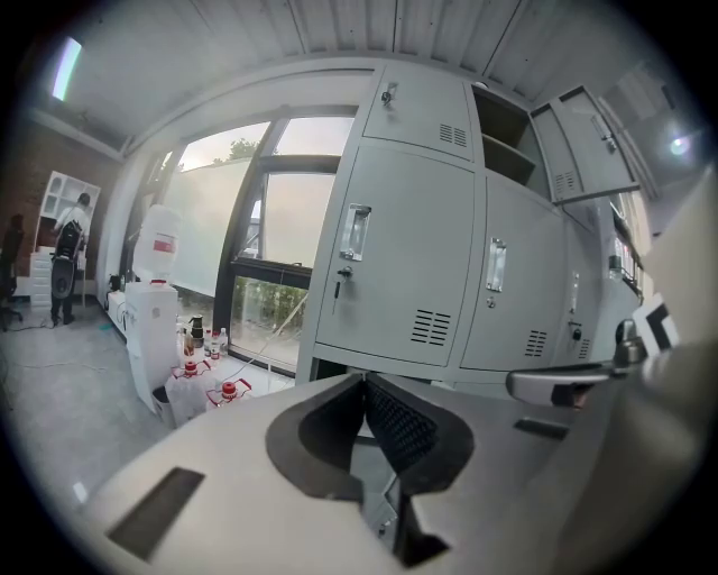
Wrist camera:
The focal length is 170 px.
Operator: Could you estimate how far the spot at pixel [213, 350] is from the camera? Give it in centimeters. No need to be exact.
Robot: 87 cm
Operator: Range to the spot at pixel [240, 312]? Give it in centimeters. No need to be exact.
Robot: 110 cm
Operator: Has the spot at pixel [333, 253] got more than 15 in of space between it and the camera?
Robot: No
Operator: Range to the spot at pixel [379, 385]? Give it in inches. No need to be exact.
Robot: 4 in
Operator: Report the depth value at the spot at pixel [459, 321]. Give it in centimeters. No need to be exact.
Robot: 29 cm
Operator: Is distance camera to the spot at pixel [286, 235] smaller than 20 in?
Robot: No
